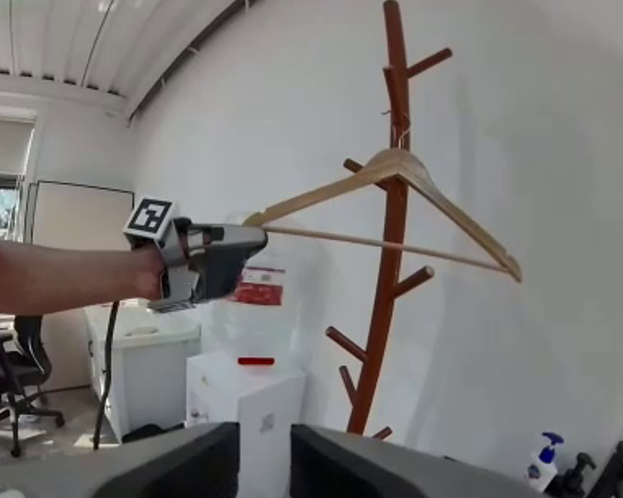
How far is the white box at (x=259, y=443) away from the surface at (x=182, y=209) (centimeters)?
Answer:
Roughly 128 centimeters.
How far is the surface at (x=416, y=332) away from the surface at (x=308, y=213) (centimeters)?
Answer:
Roughly 48 centimeters.
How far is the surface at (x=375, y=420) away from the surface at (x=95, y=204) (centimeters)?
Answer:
Roughly 259 centimeters.
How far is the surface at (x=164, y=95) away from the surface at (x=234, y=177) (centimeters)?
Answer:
Roughly 155 centimeters.
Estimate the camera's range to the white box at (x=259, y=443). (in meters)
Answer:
Roughly 0.57 meters.
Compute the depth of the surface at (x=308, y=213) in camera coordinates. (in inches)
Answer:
Roughly 32 inches.
